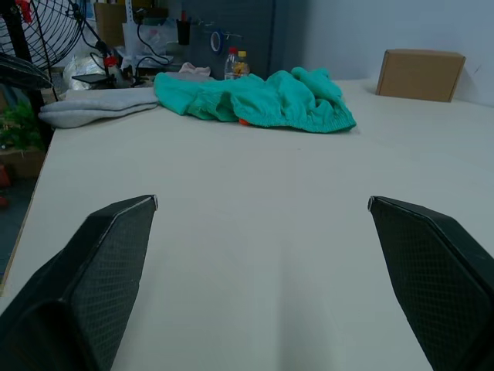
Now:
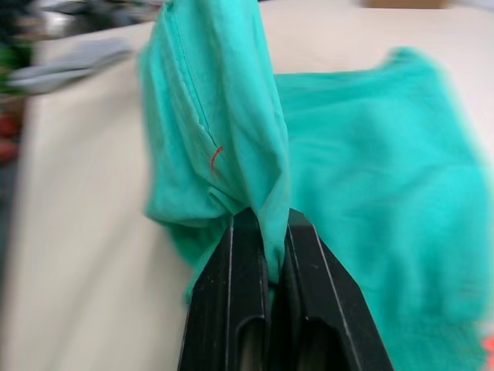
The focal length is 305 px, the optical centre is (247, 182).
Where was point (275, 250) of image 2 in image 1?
moved
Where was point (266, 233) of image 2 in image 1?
moved
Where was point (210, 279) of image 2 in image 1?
on the gripper
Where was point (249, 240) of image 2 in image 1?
on the gripper
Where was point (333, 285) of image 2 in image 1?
on the gripper
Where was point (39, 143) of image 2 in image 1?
[73, 176]
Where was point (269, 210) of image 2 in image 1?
moved
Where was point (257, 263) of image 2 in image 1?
on the gripper
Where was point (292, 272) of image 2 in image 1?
on the gripper
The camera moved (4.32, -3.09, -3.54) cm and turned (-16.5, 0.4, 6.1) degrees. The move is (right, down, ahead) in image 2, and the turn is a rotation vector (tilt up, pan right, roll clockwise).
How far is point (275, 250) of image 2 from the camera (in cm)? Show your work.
Same point in image 1: it moved, so can't triangulate
Depth ≈ 6.7 cm
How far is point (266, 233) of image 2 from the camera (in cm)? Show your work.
Same point in image 1: it moved, so can't triangulate
Depth ≈ 6.8 cm
